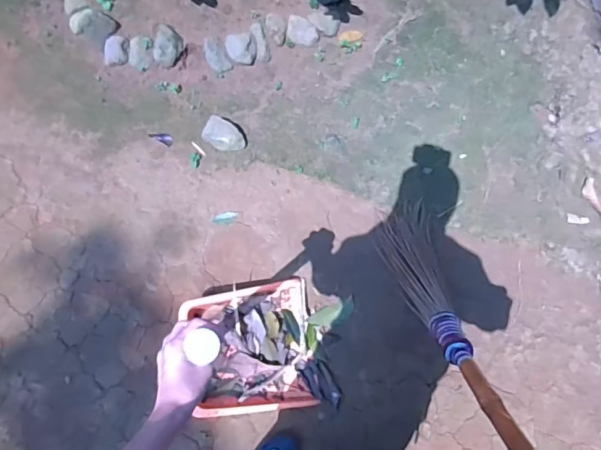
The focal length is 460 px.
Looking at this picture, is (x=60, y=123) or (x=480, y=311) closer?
(x=480, y=311)

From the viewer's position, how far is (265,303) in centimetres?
116.8

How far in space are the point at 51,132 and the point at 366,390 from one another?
1120 millimetres

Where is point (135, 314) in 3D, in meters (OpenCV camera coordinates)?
(-0.424, 0.231, 1.189)

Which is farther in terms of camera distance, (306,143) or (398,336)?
(306,143)

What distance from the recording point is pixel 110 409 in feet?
3.70

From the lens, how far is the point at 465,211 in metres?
1.26

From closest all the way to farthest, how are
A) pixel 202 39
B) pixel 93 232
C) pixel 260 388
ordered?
pixel 260 388, pixel 93 232, pixel 202 39

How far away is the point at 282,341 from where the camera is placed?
3.728 ft

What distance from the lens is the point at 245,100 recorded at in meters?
1.35

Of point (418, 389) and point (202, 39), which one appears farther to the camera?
point (202, 39)

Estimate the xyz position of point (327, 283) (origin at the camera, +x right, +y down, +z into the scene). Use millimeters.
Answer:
(73, 156, 1224)

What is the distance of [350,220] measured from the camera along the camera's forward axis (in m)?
1.26

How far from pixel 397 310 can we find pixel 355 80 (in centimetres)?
68.2

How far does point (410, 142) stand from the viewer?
4.243 ft

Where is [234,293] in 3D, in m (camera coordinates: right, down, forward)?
(-0.165, 0.173, 1.165)

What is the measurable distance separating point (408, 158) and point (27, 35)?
120.5cm

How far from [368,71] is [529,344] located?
0.87m

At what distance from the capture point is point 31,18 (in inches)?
56.32

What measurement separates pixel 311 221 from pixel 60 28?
0.99 metres

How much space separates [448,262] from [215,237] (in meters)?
0.63

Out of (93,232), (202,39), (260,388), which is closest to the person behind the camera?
(260,388)

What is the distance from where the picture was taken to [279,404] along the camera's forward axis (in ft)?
3.62
